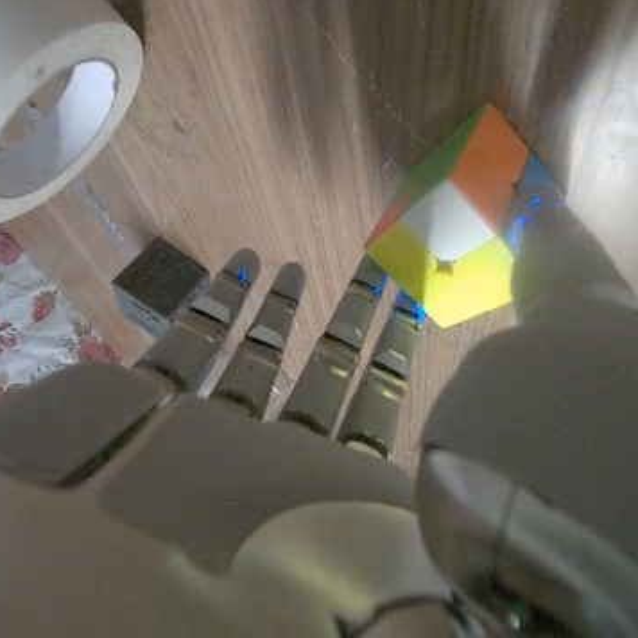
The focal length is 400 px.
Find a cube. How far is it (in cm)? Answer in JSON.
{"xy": [465, 219], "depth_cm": 12.7}
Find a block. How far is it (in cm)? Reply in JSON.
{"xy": [162, 278], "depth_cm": 32.5}
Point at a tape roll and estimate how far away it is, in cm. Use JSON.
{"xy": [15, 97], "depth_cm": 14.9}
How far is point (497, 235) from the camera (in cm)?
12.5
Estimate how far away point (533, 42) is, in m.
0.13
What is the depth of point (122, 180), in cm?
30.2
